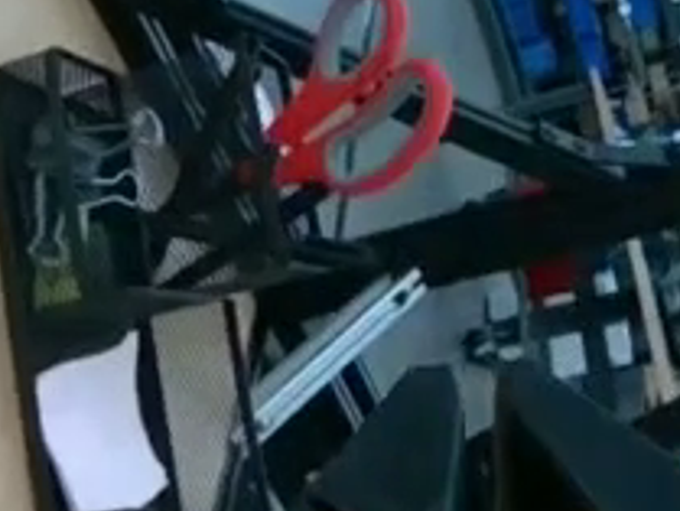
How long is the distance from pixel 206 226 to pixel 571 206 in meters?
0.238

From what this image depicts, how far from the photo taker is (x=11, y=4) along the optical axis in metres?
0.473

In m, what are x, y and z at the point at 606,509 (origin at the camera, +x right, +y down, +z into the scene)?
(0.018, 0.017, 0.073)

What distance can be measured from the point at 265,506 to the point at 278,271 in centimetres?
16.6

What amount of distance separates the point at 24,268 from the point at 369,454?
359 millimetres

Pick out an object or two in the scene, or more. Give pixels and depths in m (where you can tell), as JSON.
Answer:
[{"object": "black organizer", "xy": [21, 187], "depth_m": 0.424}, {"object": "red-handled scissors", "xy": [362, 122]}]

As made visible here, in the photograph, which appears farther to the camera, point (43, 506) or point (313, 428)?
point (313, 428)

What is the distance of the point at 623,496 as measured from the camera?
0.074 m

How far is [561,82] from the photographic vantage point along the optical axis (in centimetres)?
461.2

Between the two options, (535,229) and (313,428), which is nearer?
(535,229)

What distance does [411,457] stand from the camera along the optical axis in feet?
0.270

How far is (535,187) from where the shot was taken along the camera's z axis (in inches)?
26.36

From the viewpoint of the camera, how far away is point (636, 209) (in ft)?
1.978

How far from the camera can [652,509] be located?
2.85 inches

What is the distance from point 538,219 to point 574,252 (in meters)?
0.029

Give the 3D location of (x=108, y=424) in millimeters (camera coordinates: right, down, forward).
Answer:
(-99, 72, 460)

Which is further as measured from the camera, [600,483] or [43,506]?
[43,506]

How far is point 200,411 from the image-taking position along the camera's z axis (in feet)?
1.759
